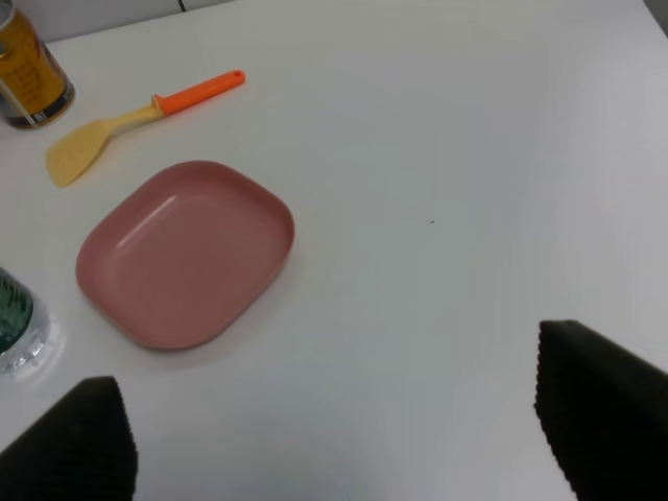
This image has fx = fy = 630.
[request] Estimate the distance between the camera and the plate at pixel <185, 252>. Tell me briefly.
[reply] About 46.9 cm from the camera.
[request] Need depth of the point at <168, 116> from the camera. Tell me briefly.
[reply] 56.8 cm, roughly.
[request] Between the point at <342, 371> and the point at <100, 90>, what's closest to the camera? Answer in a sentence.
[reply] The point at <342, 371> sits closer.
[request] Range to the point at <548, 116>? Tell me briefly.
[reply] About 51.2 cm from the camera.
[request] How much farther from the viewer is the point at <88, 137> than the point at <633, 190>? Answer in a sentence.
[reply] The point at <88, 137> sits 9.7 cm further back.
